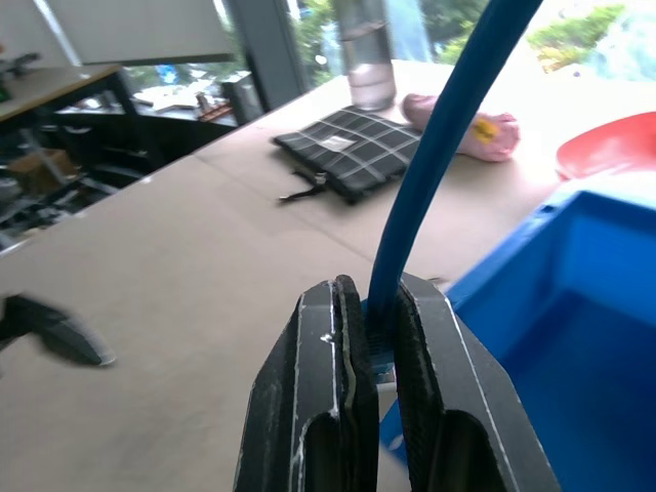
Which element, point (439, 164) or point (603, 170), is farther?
point (603, 170)

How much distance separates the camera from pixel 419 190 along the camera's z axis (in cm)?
7.1

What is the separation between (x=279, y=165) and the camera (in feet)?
1.85

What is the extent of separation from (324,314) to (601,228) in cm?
23.9

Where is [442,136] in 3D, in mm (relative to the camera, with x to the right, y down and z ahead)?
(20, -18, 68)

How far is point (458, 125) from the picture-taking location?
6.7cm

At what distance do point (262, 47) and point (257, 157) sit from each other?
60.2cm

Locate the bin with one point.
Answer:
(575, 339)

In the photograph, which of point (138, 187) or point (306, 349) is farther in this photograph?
point (138, 187)

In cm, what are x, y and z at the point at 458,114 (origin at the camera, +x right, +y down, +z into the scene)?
(2.2, -2.2, 6.6)

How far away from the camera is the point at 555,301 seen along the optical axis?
0.26 metres

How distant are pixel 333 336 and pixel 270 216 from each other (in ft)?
1.38

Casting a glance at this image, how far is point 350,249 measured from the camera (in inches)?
15.52

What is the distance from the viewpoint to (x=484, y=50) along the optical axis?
0.06 metres

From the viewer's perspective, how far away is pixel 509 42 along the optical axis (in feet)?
0.20

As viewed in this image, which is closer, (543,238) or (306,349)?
(306,349)

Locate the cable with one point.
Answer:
(442, 154)

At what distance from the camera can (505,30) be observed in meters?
0.06

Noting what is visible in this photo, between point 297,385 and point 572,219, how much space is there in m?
0.25
